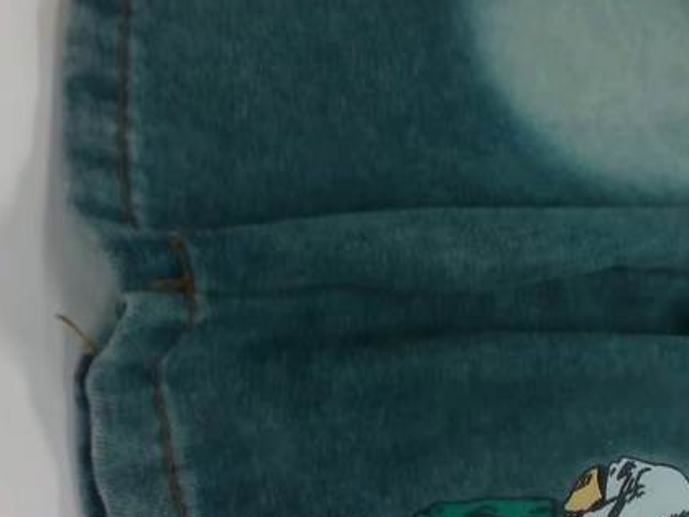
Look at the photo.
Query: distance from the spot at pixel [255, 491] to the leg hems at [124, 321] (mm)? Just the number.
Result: 48
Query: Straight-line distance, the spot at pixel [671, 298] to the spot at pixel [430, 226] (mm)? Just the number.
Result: 95
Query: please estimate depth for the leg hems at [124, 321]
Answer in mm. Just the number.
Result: 199
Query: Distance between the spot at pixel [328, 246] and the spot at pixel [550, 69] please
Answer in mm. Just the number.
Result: 138
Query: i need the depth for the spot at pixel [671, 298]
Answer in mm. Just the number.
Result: 293
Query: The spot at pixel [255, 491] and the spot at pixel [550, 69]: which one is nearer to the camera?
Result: spot at pixel [255, 491]
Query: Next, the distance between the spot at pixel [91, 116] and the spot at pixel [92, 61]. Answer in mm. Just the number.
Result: 15
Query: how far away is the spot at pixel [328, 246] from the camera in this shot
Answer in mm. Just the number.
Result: 224
